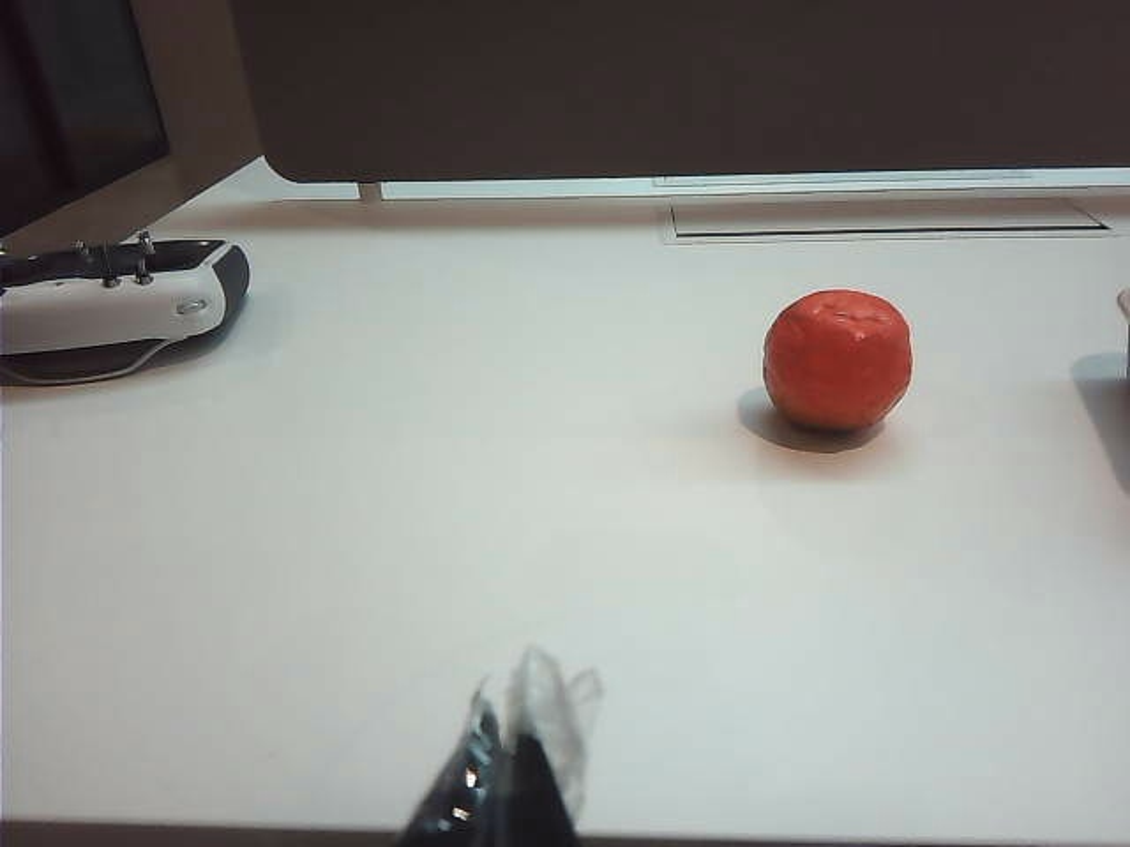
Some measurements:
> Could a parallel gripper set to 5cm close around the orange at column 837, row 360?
No.
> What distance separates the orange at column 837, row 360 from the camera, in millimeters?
388
